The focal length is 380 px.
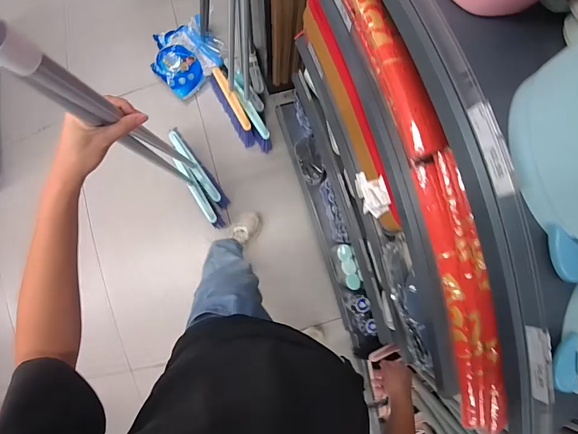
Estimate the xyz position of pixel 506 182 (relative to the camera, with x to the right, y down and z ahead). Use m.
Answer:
(0.232, -0.036, 0.346)

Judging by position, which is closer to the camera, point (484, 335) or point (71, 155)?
point (71, 155)

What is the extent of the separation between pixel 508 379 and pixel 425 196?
29.4 centimetres

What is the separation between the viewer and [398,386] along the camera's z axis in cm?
66.1

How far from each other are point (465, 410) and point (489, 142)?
45.6cm

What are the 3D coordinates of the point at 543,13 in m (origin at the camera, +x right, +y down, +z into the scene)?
(0.384, -0.296, 0.394)

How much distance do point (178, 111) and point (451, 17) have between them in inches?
54.36

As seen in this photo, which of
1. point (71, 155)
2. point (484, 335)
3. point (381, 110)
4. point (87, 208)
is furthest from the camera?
point (87, 208)

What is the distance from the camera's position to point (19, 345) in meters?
0.338

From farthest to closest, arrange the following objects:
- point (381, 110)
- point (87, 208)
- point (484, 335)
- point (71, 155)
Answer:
point (87, 208), point (381, 110), point (484, 335), point (71, 155)

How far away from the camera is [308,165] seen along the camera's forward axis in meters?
1.322

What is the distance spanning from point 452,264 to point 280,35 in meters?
0.912

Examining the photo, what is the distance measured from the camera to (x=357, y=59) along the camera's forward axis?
61.1cm

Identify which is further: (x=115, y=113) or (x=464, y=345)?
(x=464, y=345)

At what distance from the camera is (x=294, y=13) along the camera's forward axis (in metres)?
0.985

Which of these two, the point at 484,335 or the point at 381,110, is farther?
the point at 381,110

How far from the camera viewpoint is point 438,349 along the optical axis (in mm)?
575

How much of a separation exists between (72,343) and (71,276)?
8.5 centimetres

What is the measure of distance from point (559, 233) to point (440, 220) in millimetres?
203

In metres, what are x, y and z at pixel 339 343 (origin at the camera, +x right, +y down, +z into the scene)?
(0.194, 0.466, 1.327)

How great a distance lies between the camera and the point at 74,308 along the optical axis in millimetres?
397

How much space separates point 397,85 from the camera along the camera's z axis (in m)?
0.498

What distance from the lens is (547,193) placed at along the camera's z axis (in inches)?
12.91
